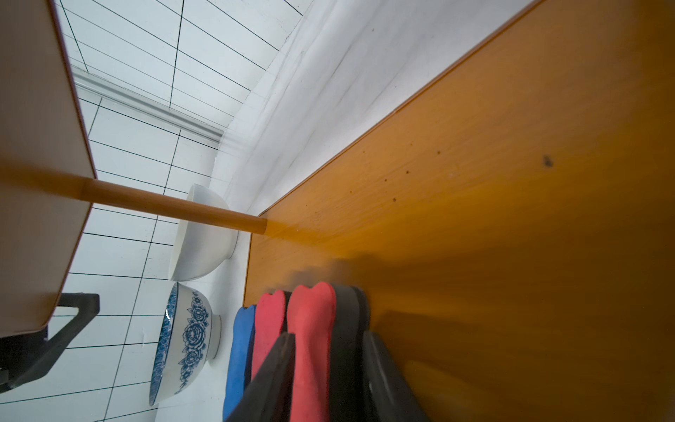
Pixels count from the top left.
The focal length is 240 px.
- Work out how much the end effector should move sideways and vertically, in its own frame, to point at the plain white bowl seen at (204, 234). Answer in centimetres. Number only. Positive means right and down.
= (-14.8, 5.9)
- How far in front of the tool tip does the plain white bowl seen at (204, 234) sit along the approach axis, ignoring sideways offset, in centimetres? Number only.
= 17.4
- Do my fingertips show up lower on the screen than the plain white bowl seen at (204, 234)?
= yes
